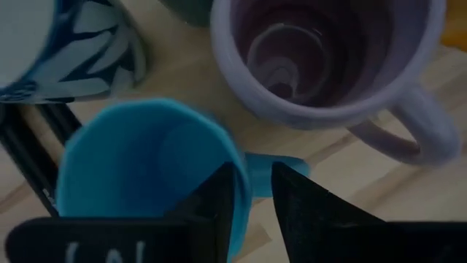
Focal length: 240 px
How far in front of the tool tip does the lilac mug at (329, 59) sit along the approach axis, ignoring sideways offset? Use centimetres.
The lilac mug at (329, 59): 9.7 centimetres.
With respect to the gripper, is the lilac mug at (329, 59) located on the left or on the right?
right
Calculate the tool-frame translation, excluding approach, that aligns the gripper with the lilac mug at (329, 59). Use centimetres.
It's 6.3 centimetres right and 4.7 centimetres up.
